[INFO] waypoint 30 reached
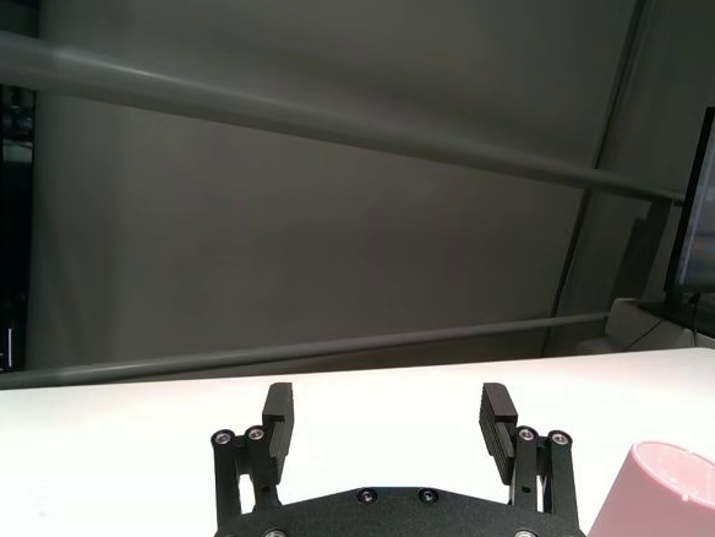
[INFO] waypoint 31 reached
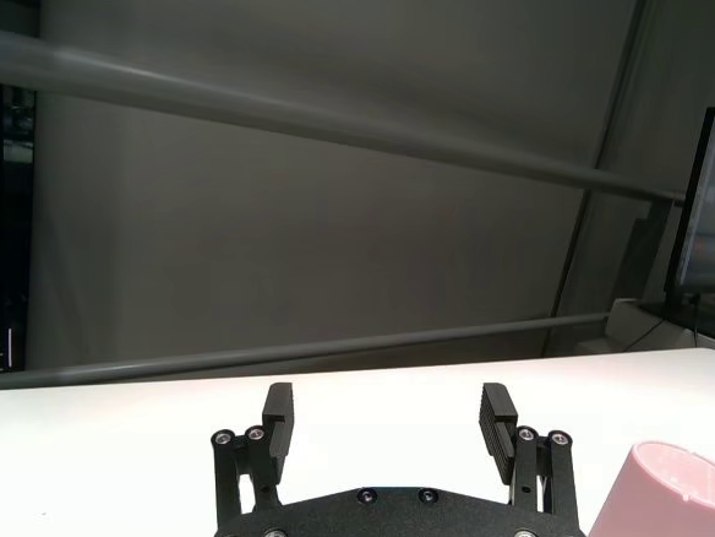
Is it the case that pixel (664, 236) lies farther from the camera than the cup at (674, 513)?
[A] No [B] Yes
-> B
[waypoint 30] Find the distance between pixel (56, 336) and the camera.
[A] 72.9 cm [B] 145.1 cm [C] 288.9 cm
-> A
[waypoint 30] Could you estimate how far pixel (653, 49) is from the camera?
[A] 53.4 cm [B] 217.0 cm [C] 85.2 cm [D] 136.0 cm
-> D
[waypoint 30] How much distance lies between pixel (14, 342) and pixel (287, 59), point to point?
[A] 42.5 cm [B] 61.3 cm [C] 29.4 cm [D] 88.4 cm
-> B
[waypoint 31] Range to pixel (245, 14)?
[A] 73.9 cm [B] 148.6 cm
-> A
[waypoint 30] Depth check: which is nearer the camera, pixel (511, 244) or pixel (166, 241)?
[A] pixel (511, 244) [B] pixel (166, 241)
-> B
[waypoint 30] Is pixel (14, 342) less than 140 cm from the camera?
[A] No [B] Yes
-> B
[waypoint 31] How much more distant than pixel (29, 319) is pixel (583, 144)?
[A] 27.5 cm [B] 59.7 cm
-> B
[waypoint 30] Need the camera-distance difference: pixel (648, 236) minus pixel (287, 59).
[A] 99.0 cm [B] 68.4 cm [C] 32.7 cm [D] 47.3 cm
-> D
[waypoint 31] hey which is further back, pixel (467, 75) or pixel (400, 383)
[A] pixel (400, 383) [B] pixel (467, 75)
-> B
